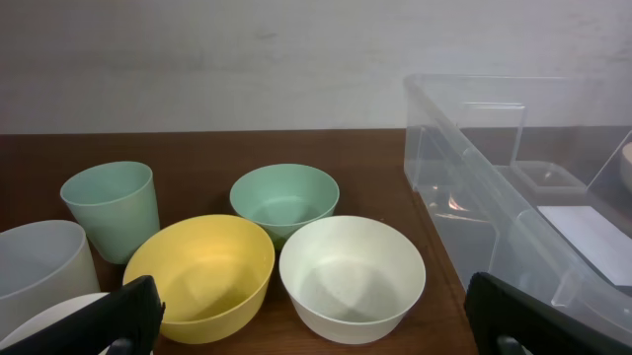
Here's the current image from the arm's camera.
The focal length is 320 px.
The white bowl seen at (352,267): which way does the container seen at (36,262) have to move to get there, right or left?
right
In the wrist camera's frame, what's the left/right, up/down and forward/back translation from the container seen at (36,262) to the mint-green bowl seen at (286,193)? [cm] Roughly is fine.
right 20 cm / up 5 cm / forward 15 cm
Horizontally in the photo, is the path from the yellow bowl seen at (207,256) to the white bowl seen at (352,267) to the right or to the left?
right
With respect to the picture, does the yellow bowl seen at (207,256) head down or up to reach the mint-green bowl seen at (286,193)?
up
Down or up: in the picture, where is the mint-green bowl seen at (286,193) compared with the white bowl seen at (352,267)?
up
